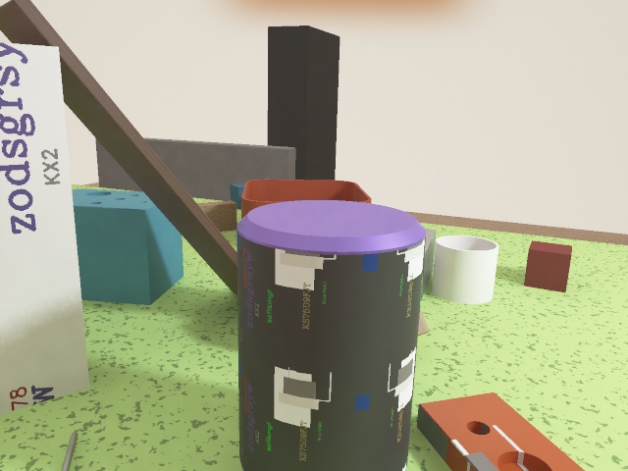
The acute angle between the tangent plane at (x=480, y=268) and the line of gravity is 0 deg.
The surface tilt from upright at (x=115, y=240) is 0 deg.
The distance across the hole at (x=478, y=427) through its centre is 1.0 cm.
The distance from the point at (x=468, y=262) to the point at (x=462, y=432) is 19.5 cm.
